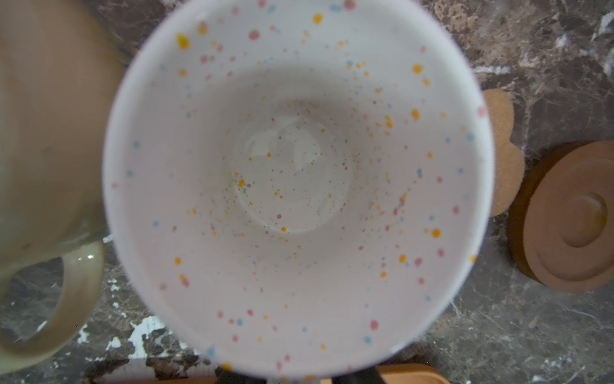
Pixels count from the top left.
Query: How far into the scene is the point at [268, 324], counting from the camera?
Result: 7 centimetres
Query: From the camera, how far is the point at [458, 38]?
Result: 14 centimetres
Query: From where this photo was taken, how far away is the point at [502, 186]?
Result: 16 centimetres
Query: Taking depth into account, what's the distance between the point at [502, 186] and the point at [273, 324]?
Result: 18 centimetres
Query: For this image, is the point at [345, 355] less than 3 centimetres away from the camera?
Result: no
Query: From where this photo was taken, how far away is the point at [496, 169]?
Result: 15 centimetres
